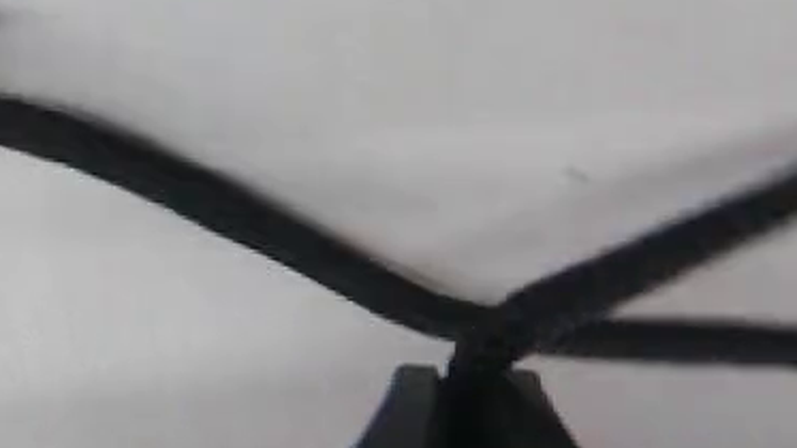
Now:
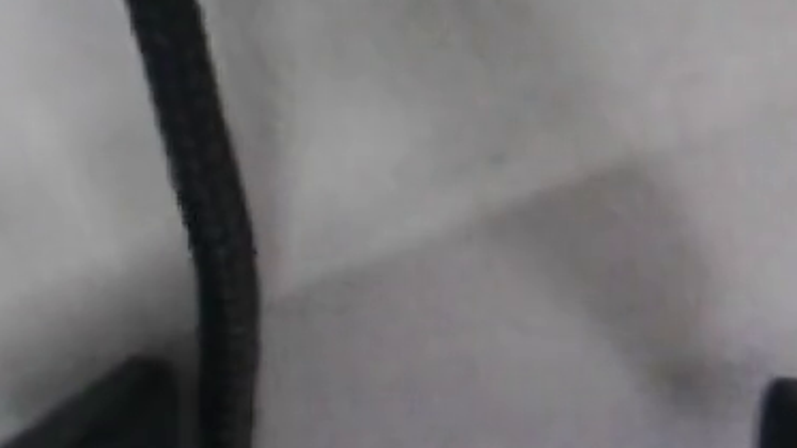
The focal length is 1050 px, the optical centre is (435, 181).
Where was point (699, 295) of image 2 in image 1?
out of view
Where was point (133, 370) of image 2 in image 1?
on the gripper
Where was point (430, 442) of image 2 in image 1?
out of view
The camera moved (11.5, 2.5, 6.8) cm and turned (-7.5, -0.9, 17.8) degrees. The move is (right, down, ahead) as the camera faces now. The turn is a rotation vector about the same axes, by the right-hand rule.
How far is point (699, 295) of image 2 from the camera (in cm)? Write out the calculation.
Same point in image 1: out of view, so can't triangulate
Depth ~ 12.0 cm
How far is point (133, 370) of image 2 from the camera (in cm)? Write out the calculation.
Same point in image 1: it moves with the camera, so can't triangulate
Depth ~ 11.2 cm
